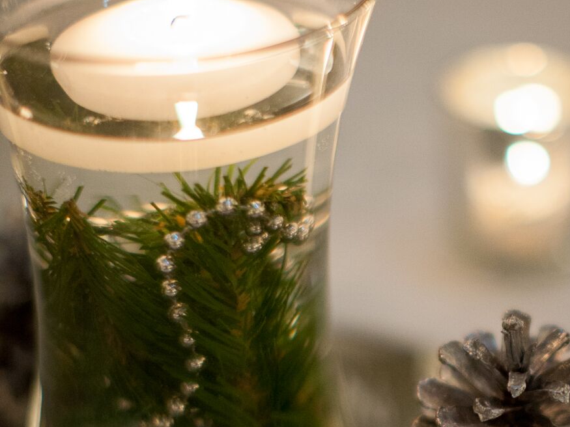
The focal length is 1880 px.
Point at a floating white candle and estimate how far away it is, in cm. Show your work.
Position in the image: (176, 52)
Edge pixels: (51, 62), (294, 44)
Size in pixels = √((294 − 51)² + (62 − 44)²) = 244 px
True size ≈ 6.1 cm
Depth = focal length × true size / size in pixels = 1880 × 6.1 / 244 = 47.0 cm
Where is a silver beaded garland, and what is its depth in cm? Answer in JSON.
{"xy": [188, 336], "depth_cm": 48.8}
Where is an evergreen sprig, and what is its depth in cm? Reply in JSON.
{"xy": [223, 317], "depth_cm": 48.8}
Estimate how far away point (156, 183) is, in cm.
47.0
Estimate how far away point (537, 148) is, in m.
0.698
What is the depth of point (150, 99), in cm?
46.0
